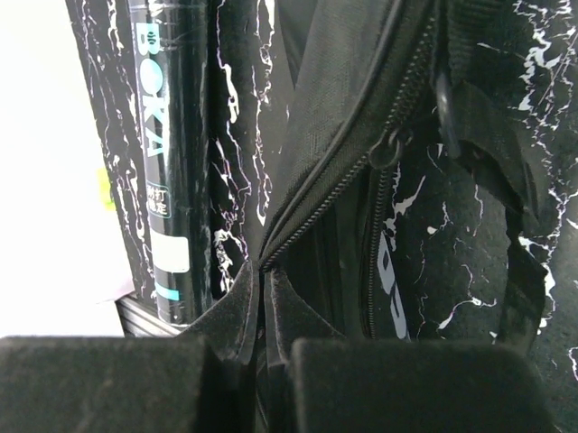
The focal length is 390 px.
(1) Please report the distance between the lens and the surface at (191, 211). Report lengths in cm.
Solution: 39.1
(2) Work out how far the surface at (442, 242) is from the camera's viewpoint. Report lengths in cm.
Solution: 27.9
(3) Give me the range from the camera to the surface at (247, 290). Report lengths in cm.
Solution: 11.0
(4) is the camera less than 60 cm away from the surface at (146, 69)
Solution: Yes.
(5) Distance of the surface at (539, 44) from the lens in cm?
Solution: 21.2
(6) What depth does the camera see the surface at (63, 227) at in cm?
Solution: 59.1
